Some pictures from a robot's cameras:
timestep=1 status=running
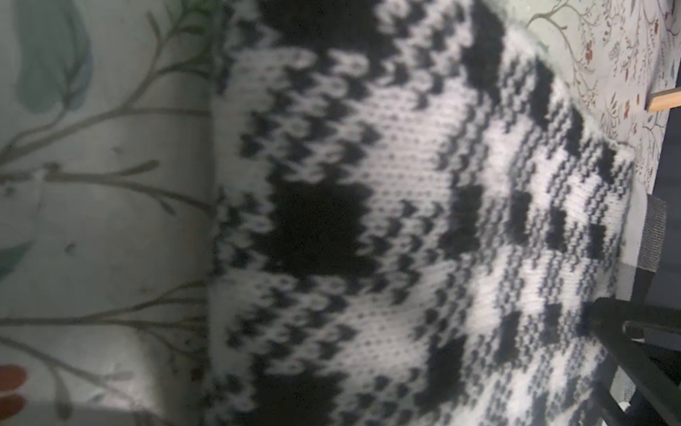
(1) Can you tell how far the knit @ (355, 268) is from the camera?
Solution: 7.9 cm
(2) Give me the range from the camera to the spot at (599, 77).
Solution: 28.9 cm
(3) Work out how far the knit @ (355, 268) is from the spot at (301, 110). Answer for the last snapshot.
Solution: 3.0 cm
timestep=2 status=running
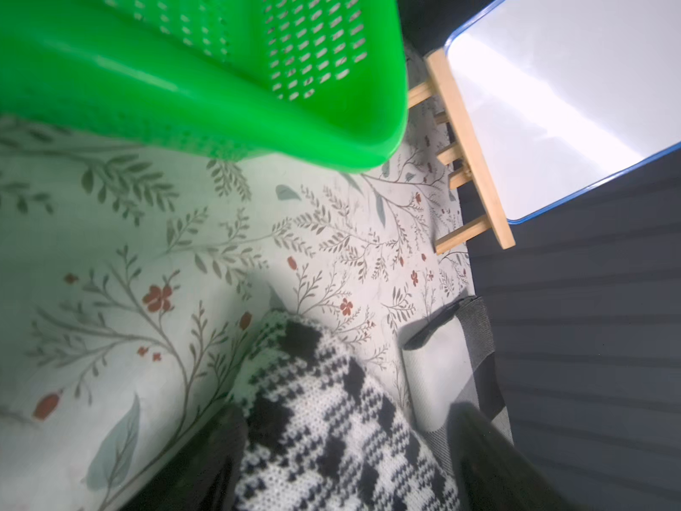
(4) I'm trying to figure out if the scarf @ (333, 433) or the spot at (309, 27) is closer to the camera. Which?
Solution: the scarf @ (333, 433)
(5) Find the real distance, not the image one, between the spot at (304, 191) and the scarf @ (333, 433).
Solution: 15.2 cm
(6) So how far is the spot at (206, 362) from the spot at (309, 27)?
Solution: 18.7 cm
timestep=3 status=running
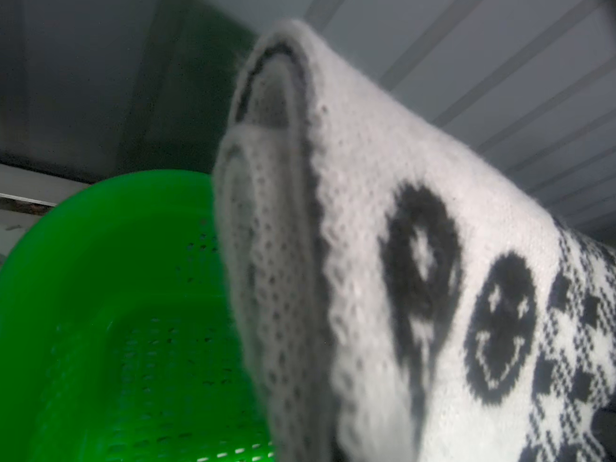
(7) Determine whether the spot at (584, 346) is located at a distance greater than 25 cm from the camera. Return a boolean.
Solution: false
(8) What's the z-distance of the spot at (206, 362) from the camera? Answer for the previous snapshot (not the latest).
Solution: 14.9 cm
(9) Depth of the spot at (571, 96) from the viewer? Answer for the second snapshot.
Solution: 26.5 cm
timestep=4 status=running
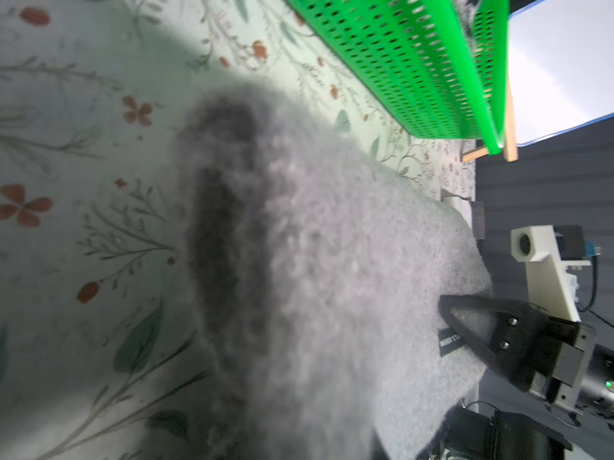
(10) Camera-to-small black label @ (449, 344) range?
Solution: 22.7 cm
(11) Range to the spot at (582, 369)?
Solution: 18.0 cm
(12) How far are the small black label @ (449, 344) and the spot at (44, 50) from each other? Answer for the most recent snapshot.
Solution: 30.2 cm
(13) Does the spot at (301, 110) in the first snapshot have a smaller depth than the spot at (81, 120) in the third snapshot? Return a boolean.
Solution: true
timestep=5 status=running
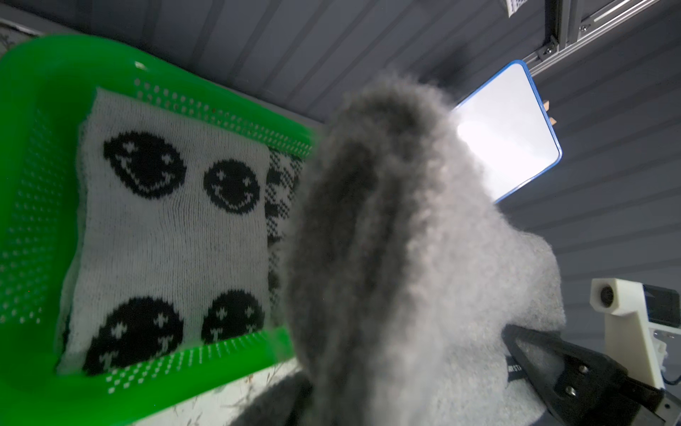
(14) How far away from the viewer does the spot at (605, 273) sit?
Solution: 48.3 cm
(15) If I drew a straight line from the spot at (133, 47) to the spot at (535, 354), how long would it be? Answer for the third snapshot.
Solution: 24.5 cm
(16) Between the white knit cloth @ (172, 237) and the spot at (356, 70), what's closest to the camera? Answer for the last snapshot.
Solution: the white knit cloth @ (172, 237)
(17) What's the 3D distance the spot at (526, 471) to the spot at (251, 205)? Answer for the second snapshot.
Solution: 17.1 cm
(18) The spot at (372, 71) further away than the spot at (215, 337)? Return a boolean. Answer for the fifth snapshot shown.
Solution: true
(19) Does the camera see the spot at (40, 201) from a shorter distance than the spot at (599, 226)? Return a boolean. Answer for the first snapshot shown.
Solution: true
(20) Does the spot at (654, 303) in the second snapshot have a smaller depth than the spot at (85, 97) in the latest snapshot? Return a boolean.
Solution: false
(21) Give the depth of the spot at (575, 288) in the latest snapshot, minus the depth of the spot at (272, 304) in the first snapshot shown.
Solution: 43.7 cm
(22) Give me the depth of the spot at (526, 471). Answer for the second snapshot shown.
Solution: 6.4 cm
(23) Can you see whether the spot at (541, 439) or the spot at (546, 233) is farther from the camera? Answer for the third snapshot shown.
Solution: the spot at (546, 233)
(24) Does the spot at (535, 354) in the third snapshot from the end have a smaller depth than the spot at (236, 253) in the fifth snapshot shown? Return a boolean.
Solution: true
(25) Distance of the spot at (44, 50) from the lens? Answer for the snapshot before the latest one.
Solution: 9.9 cm
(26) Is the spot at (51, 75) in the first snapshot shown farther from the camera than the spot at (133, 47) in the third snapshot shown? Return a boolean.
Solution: false
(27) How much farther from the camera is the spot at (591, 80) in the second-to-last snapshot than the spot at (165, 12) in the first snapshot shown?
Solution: 30.1 cm
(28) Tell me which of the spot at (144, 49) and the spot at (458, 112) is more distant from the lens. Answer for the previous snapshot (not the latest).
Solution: the spot at (458, 112)
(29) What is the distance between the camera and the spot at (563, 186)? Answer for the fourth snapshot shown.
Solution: 55.1 cm
